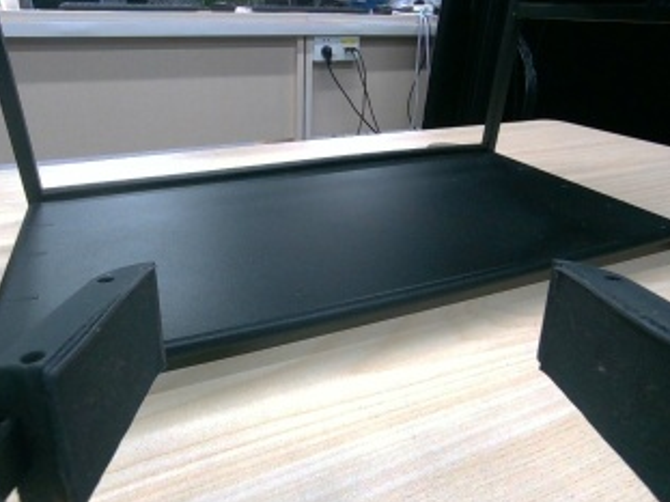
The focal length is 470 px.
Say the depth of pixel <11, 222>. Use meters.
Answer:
approx. 0.30 meters
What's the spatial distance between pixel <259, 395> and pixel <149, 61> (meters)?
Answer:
approx. 1.42 meters
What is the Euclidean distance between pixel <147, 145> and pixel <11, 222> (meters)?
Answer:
approx. 1.25 meters
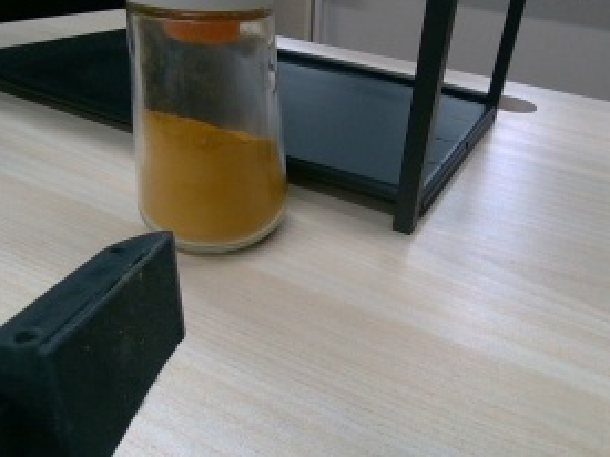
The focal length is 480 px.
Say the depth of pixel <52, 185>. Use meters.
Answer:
approx. 0.30 meters
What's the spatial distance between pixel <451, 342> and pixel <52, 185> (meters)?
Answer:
approx. 0.25 meters
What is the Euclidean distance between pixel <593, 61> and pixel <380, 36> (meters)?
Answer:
approx. 0.68 meters
